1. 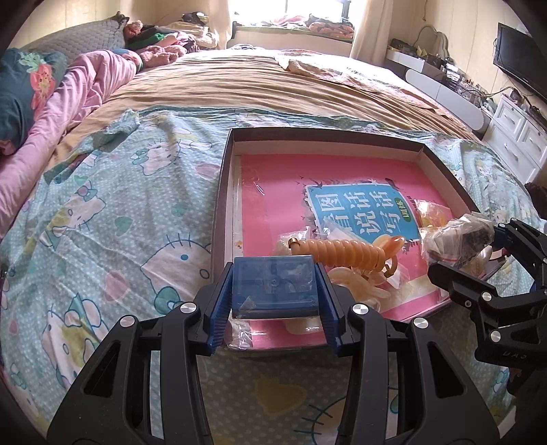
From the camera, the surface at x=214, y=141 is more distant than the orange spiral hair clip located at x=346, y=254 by 156 mm.
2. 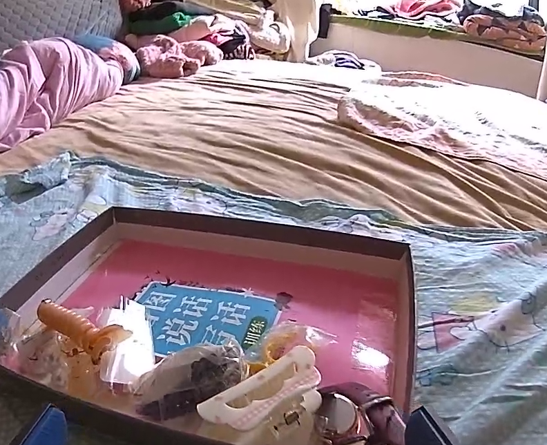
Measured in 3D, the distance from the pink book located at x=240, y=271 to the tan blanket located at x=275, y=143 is 381 mm.
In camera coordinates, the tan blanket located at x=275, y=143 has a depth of 716 mm.
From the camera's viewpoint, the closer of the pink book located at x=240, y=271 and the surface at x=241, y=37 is the pink book located at x=240, y=271.
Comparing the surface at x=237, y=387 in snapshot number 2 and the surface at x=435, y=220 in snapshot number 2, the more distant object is the surface at x=435, y=220 in snapshot number 2.
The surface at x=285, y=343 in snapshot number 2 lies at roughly 275 mm from the camera.
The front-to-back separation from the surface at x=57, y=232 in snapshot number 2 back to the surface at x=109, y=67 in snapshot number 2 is 758 mm.
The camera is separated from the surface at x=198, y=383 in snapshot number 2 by 220 mm.
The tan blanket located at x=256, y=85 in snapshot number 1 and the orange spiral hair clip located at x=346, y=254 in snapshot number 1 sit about 521 mm from each other.
